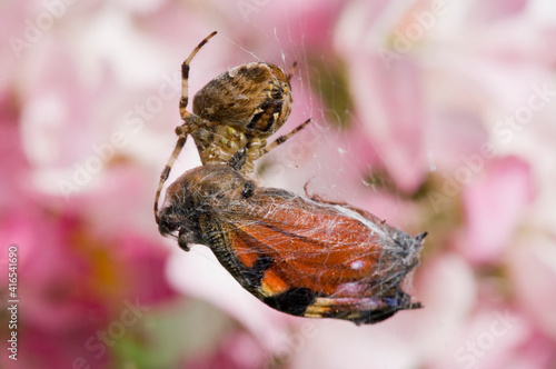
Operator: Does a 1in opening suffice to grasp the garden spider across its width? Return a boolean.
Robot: true
